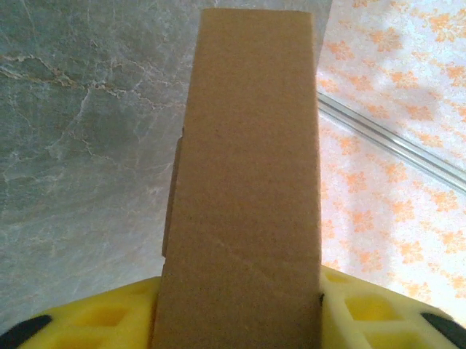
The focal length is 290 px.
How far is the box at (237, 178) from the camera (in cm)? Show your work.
Actual span ≈ 3.8 cm
Edge pixels: (173, 178), (319, 180)
Span in pixels = √((319 − 173)² + (180 − 178)²) = 146 px
Distance = focal length × actual span ÷ span in pixels = 290 × 3.8 ÷ 146 = 7.5 cm
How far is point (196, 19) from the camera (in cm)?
19.5
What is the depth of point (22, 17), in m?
0.110
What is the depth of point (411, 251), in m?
0.646
